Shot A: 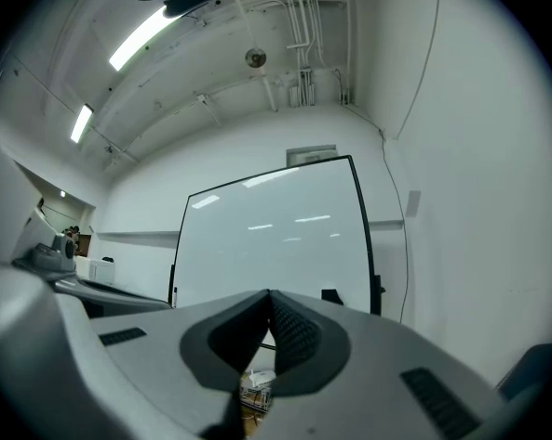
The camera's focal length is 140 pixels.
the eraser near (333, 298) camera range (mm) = 458
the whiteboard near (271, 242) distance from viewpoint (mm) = 642
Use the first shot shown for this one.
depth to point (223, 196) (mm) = 876
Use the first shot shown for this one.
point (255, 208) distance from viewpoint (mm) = 742
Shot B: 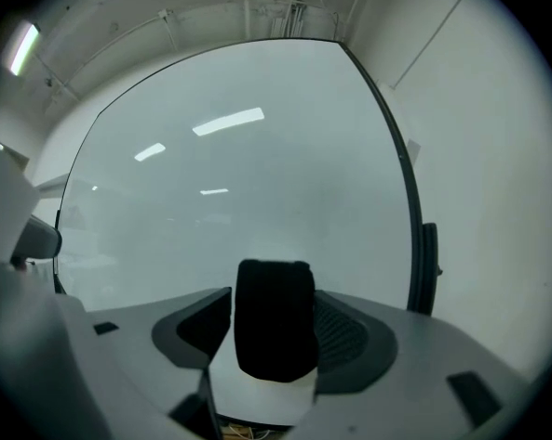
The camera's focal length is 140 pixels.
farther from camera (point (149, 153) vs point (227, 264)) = point (149, 153)
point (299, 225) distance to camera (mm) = 134
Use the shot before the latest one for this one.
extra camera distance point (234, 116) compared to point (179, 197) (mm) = 350
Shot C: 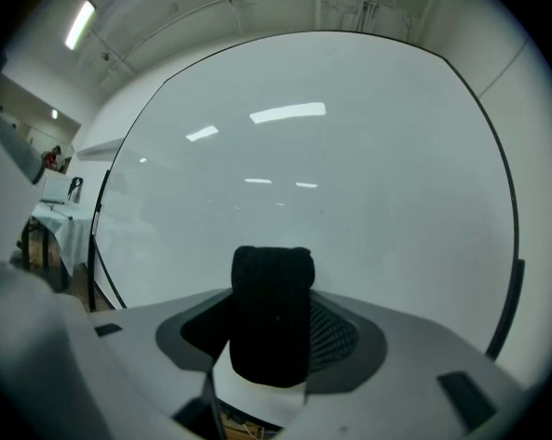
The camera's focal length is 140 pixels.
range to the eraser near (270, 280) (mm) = 92
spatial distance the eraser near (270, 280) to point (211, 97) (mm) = 342
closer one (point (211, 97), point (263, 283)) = point (263, 283)
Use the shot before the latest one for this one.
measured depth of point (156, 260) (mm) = 138
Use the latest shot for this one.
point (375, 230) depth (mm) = 107
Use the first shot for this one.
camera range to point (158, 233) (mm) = 1306
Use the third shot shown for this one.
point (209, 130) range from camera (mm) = 189
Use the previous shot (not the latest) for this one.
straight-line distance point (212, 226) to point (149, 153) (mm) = 191
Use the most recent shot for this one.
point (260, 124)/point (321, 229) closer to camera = point (321, 229)
